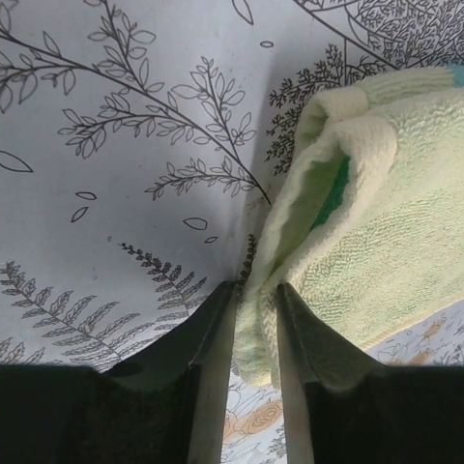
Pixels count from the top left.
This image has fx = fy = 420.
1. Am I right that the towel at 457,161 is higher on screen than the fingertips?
yes
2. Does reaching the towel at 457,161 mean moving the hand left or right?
right
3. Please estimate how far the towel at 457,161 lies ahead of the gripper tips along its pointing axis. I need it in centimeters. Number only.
3.2
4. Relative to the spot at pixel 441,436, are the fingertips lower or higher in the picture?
higher
